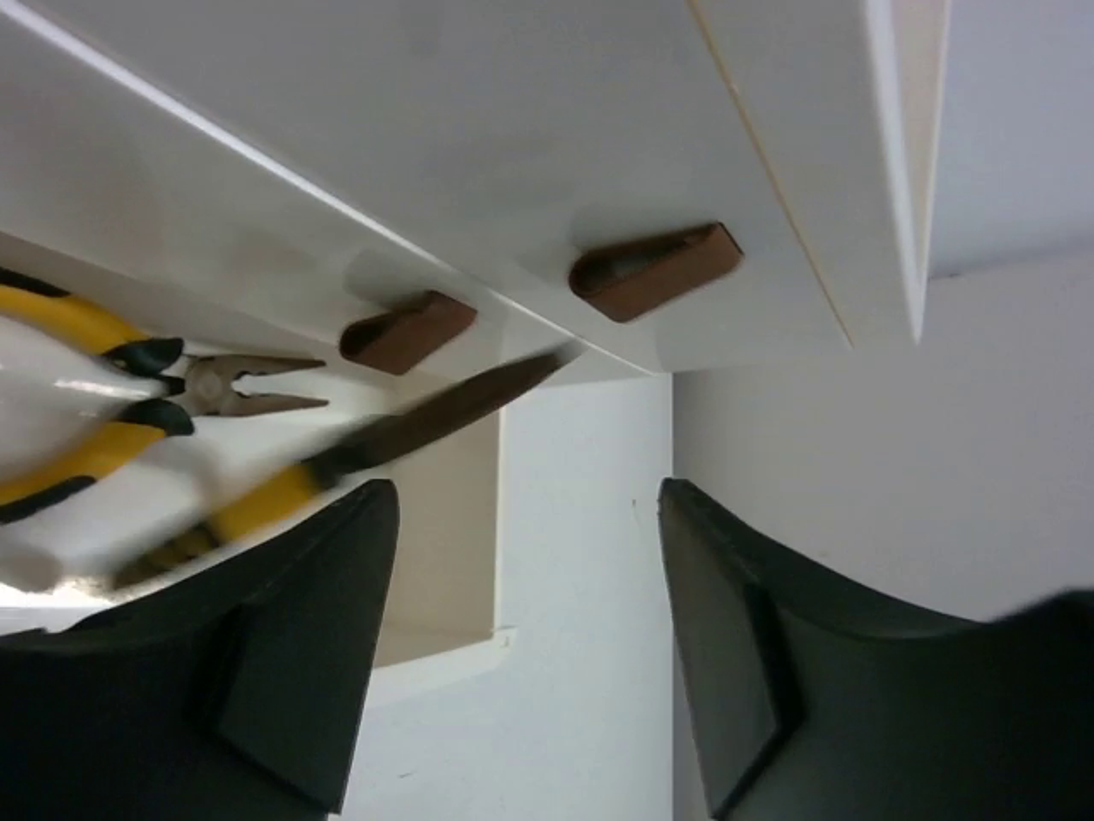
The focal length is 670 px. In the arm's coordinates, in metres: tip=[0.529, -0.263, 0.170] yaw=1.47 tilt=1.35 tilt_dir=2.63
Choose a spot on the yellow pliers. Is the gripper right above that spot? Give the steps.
Yellow pliers: pixel (74, 320)
Spot straight below the gripper: (117, 522)
Offset right in the picture ≈ -0.032 m
Offset up in the picture ≈ 0.059 m
Picture right, in the arm's axes = (cos(yaw), sin(yaw)) = (cos(1.47), sin(1.47)) = (0.101, 0.995)
Picture up, in the arm's axes = (-sin(yaw), cos(yaw)) = (-0.995, 0.101)
Move = offset right × picture right + offset up × picture up = -0.032 × (0.101, 0.995) + 0.059 × (-0.995, 0.101) = (-0.062, -0.026) m
New position = tip + move = (0.529, -0.263) + (-0.062, -0.026) = (0.467, -0.289) m
Distance to move = √((-0.062)² + (-0.026)²) = 0.067 m
Lined up (within 0.02 m)? 0.067 ≥ 0.02, so no
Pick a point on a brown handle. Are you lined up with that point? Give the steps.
Brown handle: pixel (628, 277)
Spot straight below the gripper: (117, 522)
Offset right in the picture ≈ -0.004 m
Offset up in the picture ≈ 0.043 m
Picture right, in the arm's axes = (cos(yaw), sin(yaw)) = (cos(1.47), sin(1.47)) = (0.101, 0.995)
Picture up, in the arm's axes = (-sin(yaw), cos(yaw)) = (-0.995, 0.101)
Move = offset right × picture right + offset up × picture up = -0.004 × (0.101, 0.995) + 0.043 × (-0.995, 0.101) = (-0.043, 0.000) m
New position = tip + move = (0.529, -0.263) + (-0.043, 0.000) = (0.486, -0.263) m
Distance to move = √((-0.043)² + 0.000²) = 0.043 m
Lined up (within 0.02 m)? 0.043 ≥ 0.02, so no
